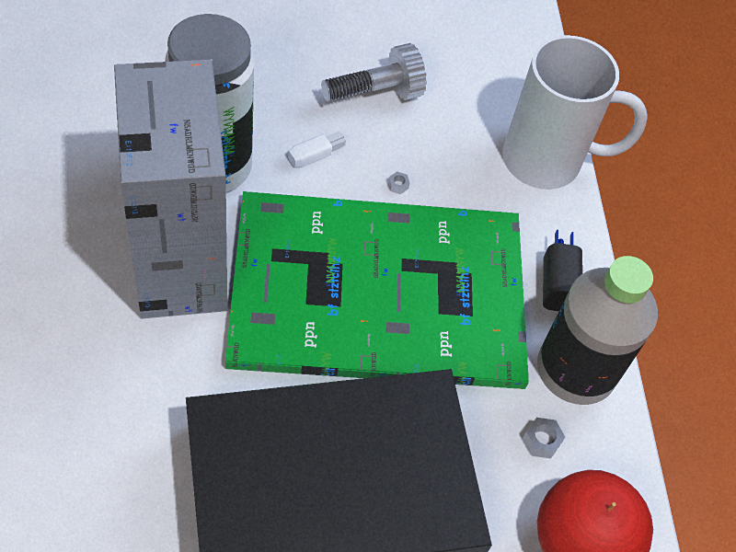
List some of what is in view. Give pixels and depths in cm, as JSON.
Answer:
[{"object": "book", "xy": [377, 291], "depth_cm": 86.3}, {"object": "mug", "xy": [561, 121], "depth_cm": 87.4}]

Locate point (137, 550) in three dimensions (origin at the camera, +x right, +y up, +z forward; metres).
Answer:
(-0.158, -0.188, 0.748)

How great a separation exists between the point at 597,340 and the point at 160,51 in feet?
1.584

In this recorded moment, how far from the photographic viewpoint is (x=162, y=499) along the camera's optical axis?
0.769m

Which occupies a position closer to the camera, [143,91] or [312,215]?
[143,91]

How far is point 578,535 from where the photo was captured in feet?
2.356

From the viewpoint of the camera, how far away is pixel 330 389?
77.1 centimetres

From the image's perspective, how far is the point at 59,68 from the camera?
96.5 cm

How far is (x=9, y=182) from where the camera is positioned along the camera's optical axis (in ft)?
2.941

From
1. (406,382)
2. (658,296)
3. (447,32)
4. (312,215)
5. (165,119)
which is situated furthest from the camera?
(658,296)

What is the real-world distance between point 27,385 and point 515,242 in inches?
15.76

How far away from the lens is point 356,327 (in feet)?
2.768

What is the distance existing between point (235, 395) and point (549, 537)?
0.770 ft

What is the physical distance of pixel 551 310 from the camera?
88.5 centimetres

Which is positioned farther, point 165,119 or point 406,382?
point 406,382

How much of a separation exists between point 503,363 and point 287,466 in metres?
0.199

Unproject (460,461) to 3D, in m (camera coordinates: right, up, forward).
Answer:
(0.064, -0.128, 0.752)

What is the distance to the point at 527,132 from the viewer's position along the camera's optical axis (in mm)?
905
